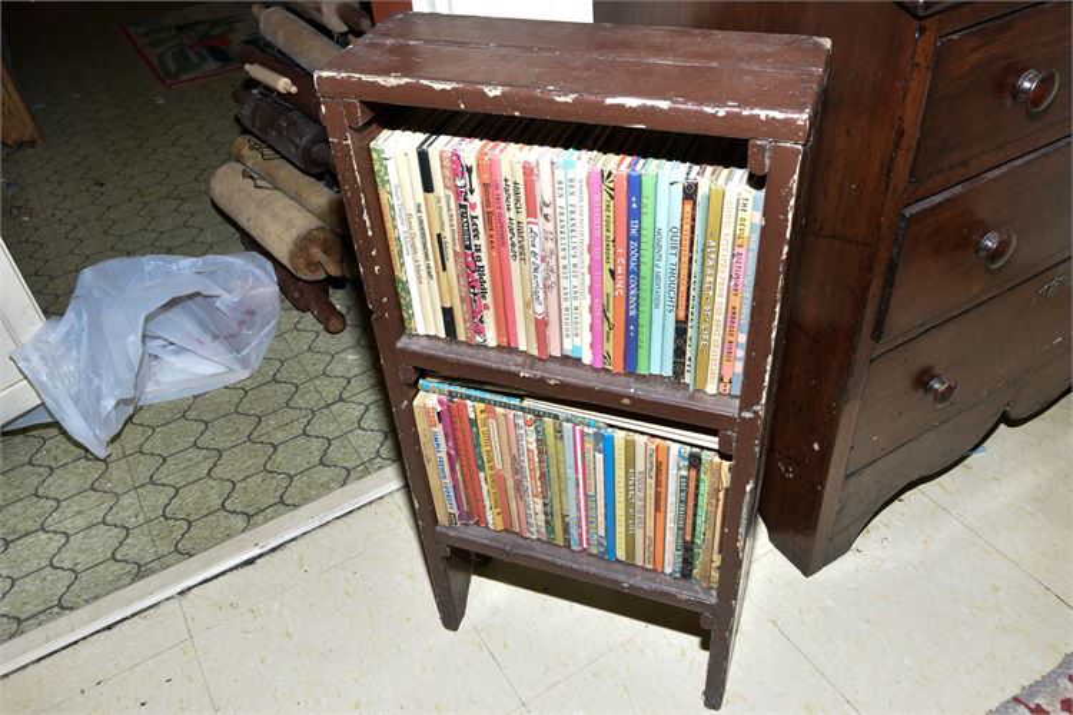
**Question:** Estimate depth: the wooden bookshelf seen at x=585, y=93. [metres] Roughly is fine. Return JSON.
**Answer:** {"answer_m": 1.1}

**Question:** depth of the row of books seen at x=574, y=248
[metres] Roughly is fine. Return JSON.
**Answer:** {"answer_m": 1.2}

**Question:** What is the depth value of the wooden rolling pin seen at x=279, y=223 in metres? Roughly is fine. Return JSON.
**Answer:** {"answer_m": 2.0}

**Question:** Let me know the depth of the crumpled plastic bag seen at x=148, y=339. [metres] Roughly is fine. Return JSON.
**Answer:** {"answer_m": 1.9}

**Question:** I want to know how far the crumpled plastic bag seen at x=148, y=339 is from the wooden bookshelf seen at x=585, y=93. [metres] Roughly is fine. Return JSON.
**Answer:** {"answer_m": 1.1}

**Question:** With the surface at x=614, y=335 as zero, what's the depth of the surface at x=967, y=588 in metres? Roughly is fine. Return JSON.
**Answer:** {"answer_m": 0.3}

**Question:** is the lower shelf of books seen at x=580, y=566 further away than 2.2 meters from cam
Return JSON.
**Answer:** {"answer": false}

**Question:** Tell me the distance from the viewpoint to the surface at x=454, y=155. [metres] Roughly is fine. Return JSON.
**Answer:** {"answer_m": 1.2}

